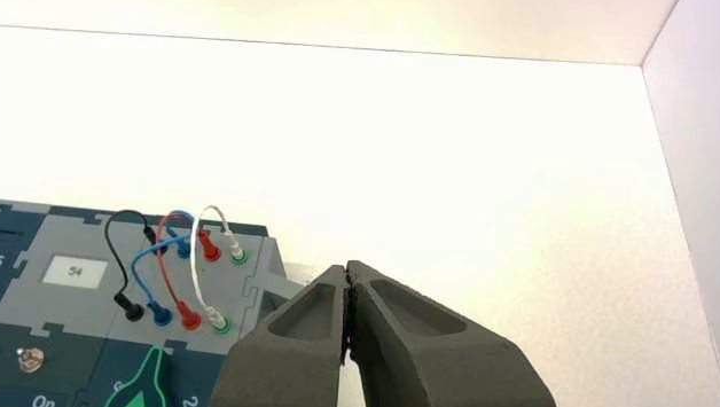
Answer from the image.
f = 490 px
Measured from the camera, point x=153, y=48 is 66.9 cm away.
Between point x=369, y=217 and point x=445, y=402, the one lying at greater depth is point x=369, y=217.
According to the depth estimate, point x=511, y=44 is 64.0 cm from the camera.
